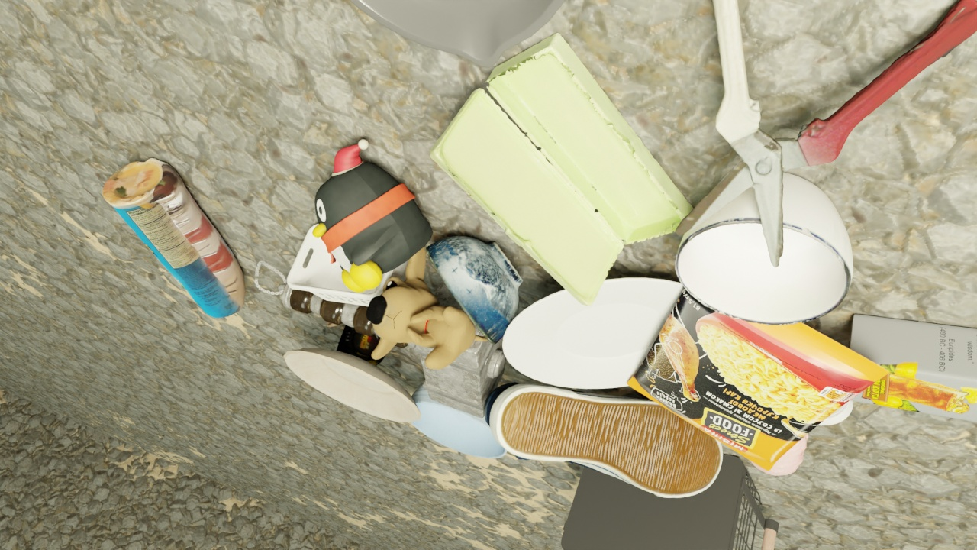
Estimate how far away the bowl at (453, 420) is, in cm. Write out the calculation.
Opposite edges: (417, 407), (505, 451)
Actual span ≈ 13.4 cm
Span in the image = √((505 - 417)² + (451 - 407)²) = 98 px
Focal length ≈ 700 px
Depth = focal length · actual span / span in the image = 700 · 13.4 / 98 = 95.7 cm
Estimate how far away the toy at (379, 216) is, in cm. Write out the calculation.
Opposite edges: (339, 149), (424, 248)
Actual span ≈ 12.0 cm
Span in the image = √((424 - 339)² + (248 - 149)²) = 130 px
Depth = focal length · actual span / span in the image = 700 · 12.0 / 130 = 64.6 cm
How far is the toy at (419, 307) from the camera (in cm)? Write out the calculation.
Opposite edges: (408, 260), (466, 350)
Actual span ≈ 10.4 cm
Span in the image = √((466 - 408)² + (350 - 260)²) = 107 px
Depth = focal length · actual span / span in the image = 700 · 10.4 / 107 = 68.0 cm
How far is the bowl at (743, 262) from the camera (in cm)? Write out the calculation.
Opposite edges: (675, 257), (853, 258)
Actual span ≈ 12.7 cm
Span in the image = √((853 - 675)² + (258 - 257)²) = 178 px
Depth = focal length · actual span / span in the image = 700 · 12.7 / 178 = 49.9 cm
